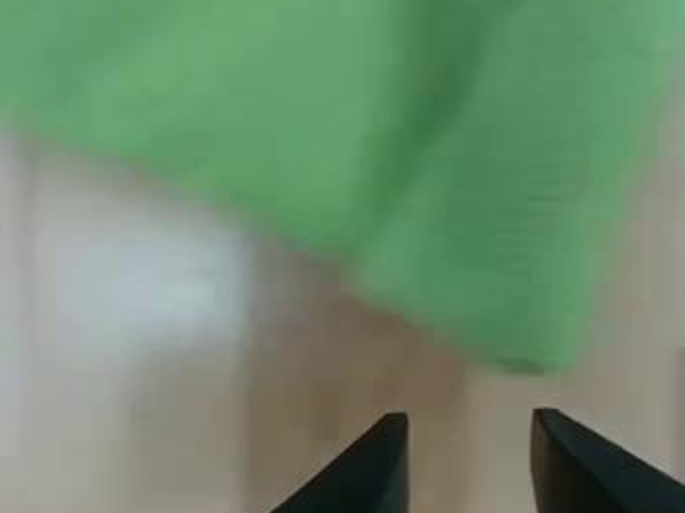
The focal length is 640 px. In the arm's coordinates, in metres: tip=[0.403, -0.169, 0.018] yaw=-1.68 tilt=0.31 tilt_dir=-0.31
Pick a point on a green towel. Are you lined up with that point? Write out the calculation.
Green towel: pixel (409, 109)
Spot straight below the gripper: (450, 415)
Offset right in the picture ≈ -0.009 m
Offset up in the picture ≈ 0.060 m
Picture right, in the arm's axes = (cos(yaw), sin(yaw)) = (cos(-1.68), sin(-1.68)) = (-0.109, -0.994)
Picture up, in the arm's axes = (-sin(yaw), cos(yaw)) = (0.994, -0.109)
Move = offset right × picture right + offset up × picture up = -0.009 × (-0.109, -0.994) + 0.060 × (0.994, -0.109) = (0.061, 0.002) m
Target = tip + move = (0.403, -0.169) + (0.061, 0.002) = (0.464, -0.167) m
Distance to move = √(0.061² + 0.002²) = 0.061 m
Lined up (within 0.02 m)? 0.061 ≥ 0.02, so no
